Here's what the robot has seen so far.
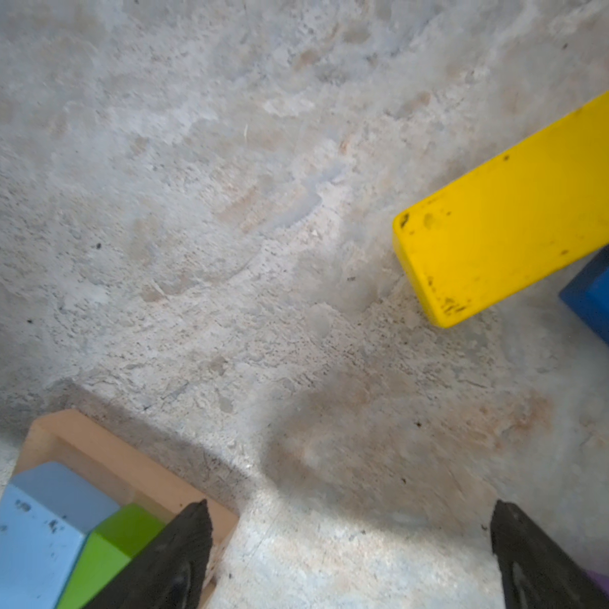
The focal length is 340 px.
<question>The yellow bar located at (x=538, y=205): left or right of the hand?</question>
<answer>For alignment with the yellow bar located at (x=538, y=205), the direction of travel is right.</answer>
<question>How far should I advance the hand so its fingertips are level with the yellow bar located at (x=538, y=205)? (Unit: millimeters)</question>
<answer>Along where the gripper points, the separation between its tips and the yellow bar located at (x=538, y=205) is 21 millimetres.</answer>
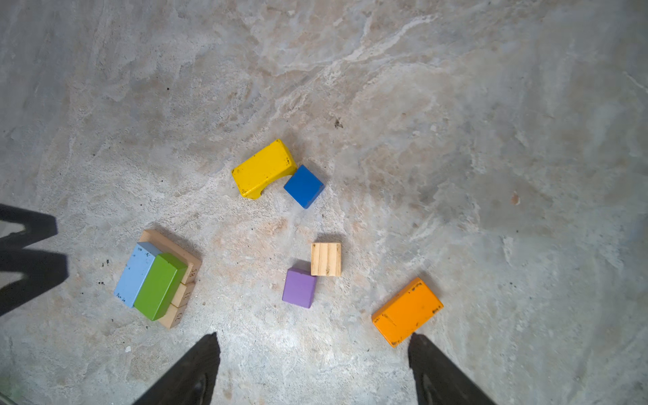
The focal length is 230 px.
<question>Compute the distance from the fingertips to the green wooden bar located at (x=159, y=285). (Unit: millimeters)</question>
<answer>The separation between the fingertips and the green wooden bar located at (x=159, y=285) measures 214 millimetres.</answer>
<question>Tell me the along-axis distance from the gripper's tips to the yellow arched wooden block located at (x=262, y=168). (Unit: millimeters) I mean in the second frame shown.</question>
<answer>For the fingertips to be even with the yellow arched wooden block located at (x=262, y=168), the arm must advance 157 millimetres.</answer>
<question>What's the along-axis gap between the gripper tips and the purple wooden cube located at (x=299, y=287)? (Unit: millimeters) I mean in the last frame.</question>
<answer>Projected onto the approach axis, the distance from the fingertips to the purple wooden cube located at (x=299, y=287) comes to 110 millimetres.</answer>
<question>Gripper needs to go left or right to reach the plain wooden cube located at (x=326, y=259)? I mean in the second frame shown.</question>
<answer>With the gripper as reference, the plain wooden cube located at (x=326, y=259) sits to the right.</answer>
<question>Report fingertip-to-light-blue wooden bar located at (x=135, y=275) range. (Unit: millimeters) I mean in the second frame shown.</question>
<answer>Distance from the fingertips to the light-blue wooden bar located at (x=135, y=275): 240 millimetres.</answer>
